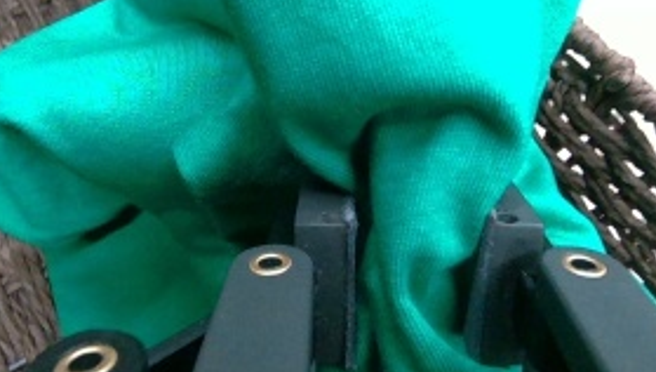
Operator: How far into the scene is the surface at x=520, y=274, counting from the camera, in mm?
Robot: I'd say 79 mm.
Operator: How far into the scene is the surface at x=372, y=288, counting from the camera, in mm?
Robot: I'd say 88 mm.
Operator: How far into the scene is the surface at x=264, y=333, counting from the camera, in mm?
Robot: I'd say 60 mm.
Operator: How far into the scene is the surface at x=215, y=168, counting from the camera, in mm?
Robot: I'd say 95 mm.
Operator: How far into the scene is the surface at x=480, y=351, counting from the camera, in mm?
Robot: I'd say 84 mm.
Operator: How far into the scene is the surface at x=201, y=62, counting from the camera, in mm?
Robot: I'd say 96 mm.
